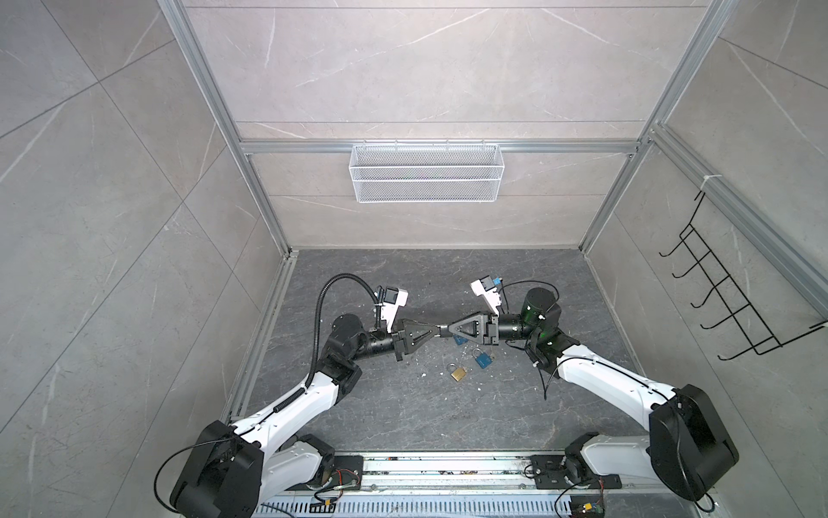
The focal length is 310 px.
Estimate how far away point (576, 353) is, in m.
0.59
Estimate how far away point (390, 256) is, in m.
1.21
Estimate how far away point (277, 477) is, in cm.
52.0
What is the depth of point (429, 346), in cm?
96.4
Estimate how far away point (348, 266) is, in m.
1.18
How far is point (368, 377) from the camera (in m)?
0.91
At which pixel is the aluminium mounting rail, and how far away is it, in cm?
(388, 473), 76.4 cm
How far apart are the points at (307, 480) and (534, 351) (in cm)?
51.8
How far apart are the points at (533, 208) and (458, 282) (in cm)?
37.7
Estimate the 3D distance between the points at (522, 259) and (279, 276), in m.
0.94
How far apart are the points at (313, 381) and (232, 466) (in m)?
0.18
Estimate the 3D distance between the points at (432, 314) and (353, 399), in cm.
35.6
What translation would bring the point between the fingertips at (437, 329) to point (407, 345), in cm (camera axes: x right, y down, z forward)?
-6.4, 2.8, -2.9
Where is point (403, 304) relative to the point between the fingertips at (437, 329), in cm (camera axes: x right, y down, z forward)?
-7.1, -6.0, -4.0
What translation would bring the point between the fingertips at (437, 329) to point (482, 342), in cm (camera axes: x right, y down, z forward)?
9.5, 2.2, -3.3
